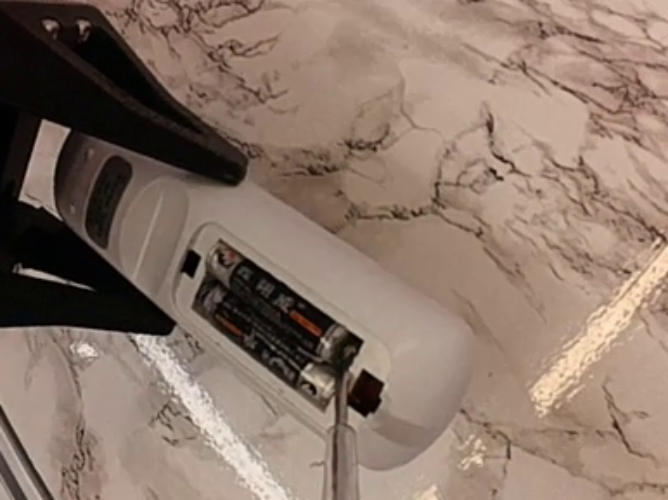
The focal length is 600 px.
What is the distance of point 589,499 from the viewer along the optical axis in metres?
0.18

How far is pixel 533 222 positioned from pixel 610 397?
6.8 cm

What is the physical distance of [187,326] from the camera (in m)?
0.16

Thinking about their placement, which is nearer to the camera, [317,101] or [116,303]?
[116,303]

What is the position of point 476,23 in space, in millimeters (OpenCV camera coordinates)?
(61, -98, 240)

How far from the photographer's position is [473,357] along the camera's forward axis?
0.14 meters

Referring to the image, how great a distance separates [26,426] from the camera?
24.9 cm

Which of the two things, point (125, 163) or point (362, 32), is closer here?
point (125, 163)

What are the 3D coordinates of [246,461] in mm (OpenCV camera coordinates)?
(-33, 80, 215)

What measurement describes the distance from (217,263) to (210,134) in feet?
0.12

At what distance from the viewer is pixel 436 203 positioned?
0.731 feet

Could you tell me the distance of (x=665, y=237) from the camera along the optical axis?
19.4 centimetres

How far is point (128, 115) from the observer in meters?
0.14

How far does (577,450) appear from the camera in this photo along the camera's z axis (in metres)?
0.18

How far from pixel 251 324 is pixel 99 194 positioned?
0.06m

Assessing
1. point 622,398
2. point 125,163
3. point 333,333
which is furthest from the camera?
point 622,398

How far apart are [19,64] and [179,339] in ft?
0.47

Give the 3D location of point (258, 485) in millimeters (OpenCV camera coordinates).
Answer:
(-28, 88, 211)

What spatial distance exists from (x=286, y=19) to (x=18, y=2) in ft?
0.53

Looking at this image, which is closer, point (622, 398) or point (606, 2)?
point (622, 398)

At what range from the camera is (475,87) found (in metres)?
0.23

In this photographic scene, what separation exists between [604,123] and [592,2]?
0.06 metres

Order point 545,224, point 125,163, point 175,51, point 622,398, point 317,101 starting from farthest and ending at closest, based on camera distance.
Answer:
point 175,51, point 317,101, point 545,224, point 622,398, point 125,163
